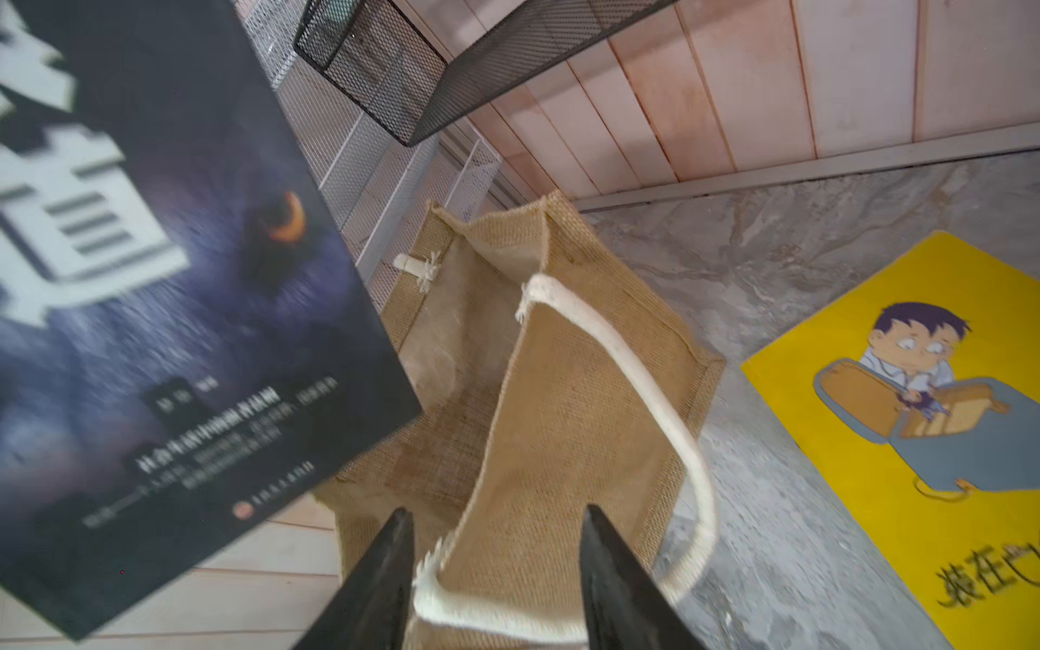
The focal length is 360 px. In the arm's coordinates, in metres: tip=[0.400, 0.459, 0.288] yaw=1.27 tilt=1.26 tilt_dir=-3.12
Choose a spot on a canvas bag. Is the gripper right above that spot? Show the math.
Canvas bag: pixel (562, 421)
Where the gripper would land: (775, 591)
Offset right in the picture ≈ -0.047 m
Offset up in the picture ≈ 0.074 m
Picture right, in the arm's axes = (cos(yaw), sin(yaw)) = (cos(1.27), sin(1.27)) = (0.296, 0.955)
Picture up, in the arm's axes = (-sin(yaw), cos(yaw)) = (-0.955, 0.296)
Move = offset right * picture right + offset up * picture up = -0.047 * (0.296, 0.955) + 0.074 * (-0.955, 0.296) = (-0.085, -0.023) m
Target = tip + move = (0.400, 0.459) + (-0.085, -0.023) = (0.315, 0.436) m
Distance to move = sqrt((-0.085)^2 + (-0.023)^2) = 0.088 m
Lined up (within 0.02 m)? 0.088 >= 0.02, so no
